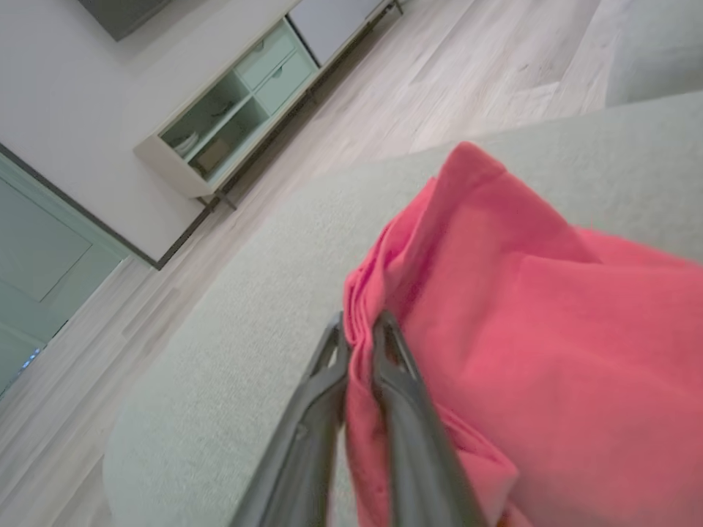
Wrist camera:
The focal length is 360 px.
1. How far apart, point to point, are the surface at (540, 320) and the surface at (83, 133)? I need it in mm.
2207 mm
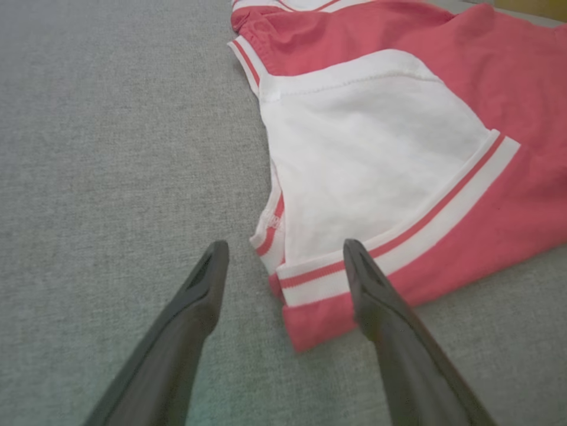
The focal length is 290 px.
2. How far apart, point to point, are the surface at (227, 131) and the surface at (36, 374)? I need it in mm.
132 mm
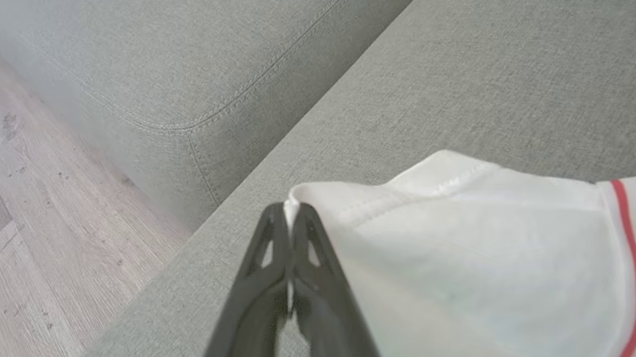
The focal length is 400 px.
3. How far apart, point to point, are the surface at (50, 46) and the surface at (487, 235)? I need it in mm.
591 mm
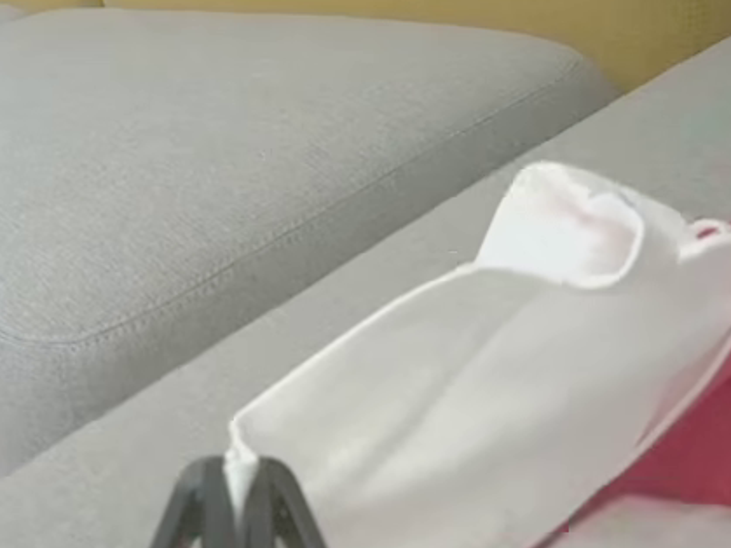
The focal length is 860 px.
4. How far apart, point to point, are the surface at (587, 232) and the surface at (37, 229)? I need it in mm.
512 mm
